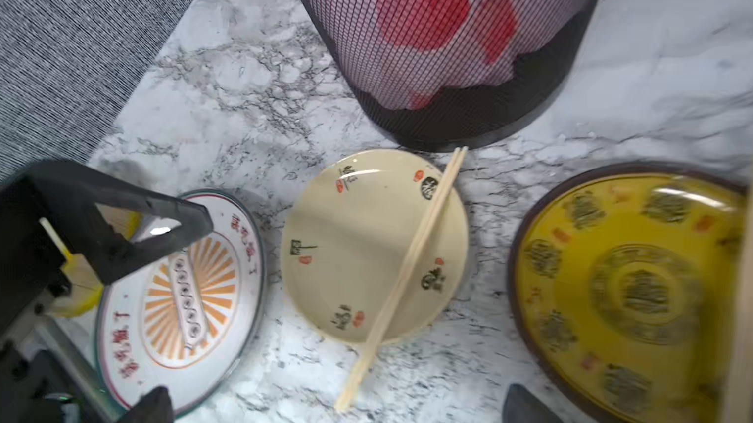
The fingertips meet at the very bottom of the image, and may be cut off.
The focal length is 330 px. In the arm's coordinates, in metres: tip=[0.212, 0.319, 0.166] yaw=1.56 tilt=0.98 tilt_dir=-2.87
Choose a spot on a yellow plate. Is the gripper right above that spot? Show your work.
Yellow plate: pixel (355, 217)
Going straight down, the gripper lands at: (427, 404)
Gap right in the image ≈ -0.047 m
Gap up in the image ≈ 0.137 m
Image right, in the arm's axes = (cos(yaw), sin(yaw)) = (cos(1.56), sin(1.56)) = (0.011, 1.000)
Image up, in the arm's axes = (-sin(yaw), cos(yaw)) = (-1.000, 0.011)
Move = gap right × image right + gap up × image up = -0.047 × (0.011, 1.000) + 0.137 × (-1.000, 0.011) = (-0.138, -0.045) m
New position = tip + move = (0.212, 0.319) + (-0.138, -0.045) = (0.074, 0.274) m
Distance to move = √((-0.138)² + (-0.045)²) = 0.145 m
Lined up (within 0.02 m)? 0.145 ≥ 0.02, so no
